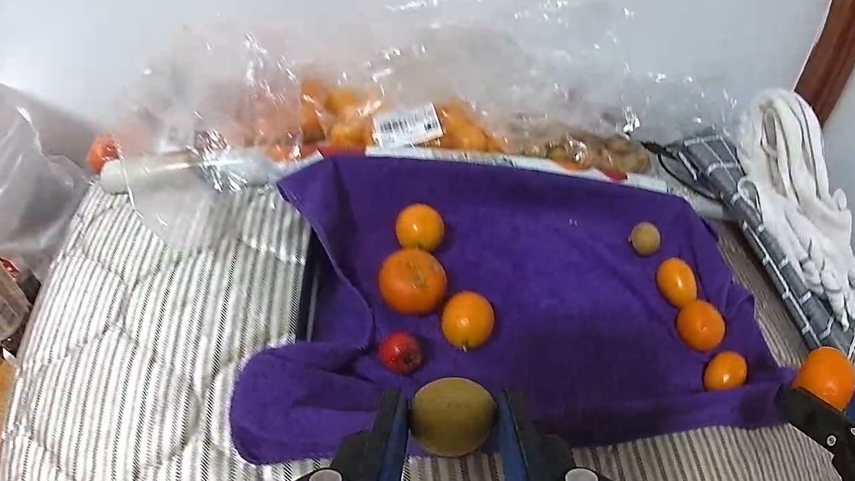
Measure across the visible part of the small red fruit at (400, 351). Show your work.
True size: about 2.3 cm
Endpoints: (387, 336), (415, 368)
Size in pixels = sqrt((415 - 387)^2 + (368 - 336)^2) = 43 px
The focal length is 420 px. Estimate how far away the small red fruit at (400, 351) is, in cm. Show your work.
Depth = focal length * true size / size in pixels = 420 * 2.3 / 43 = 22.5 cm
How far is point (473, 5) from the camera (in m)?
0.327
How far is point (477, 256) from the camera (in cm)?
30.0
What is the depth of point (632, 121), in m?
0.347
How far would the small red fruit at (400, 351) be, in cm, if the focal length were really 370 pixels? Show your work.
Depth = focal length * true size / size in pixels = 370 * 2.3 / 43 = 19.8 cm
